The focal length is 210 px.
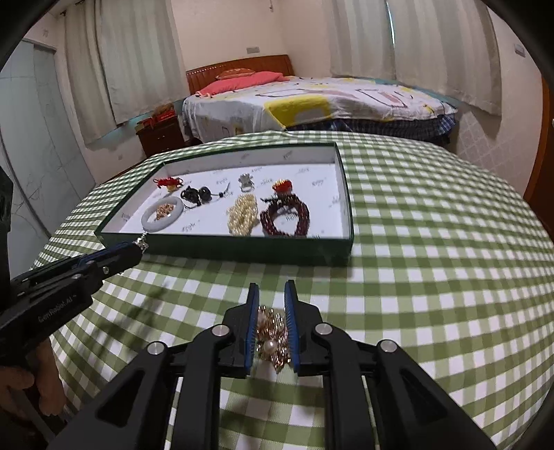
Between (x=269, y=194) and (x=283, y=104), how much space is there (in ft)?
1.357

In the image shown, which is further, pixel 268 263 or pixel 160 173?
pixel 160 173

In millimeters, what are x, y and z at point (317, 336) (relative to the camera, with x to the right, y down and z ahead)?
(18, 37, 72)

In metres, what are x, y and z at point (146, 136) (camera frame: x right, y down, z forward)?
(-1.257, -1.031, 1.722)

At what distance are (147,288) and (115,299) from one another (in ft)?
0.157

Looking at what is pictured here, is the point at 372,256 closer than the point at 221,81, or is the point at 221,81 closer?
the point at 372,256

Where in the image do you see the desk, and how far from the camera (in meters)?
(415,277), 0.153 meters

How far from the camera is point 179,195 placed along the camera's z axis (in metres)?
0.320

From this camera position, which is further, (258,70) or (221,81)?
(258,70)

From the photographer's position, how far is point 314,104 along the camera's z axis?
54.7 cm

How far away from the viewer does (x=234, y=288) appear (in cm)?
17.9

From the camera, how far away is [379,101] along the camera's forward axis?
27.09 inches

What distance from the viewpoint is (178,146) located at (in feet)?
6.445

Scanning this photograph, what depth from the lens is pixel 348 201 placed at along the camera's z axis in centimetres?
18.6

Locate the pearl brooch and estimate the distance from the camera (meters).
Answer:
(271, 334), 0.138 meters

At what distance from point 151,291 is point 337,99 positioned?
2.370ft

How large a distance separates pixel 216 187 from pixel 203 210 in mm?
58

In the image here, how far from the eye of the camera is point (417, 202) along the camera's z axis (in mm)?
223

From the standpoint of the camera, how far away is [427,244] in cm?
17.4
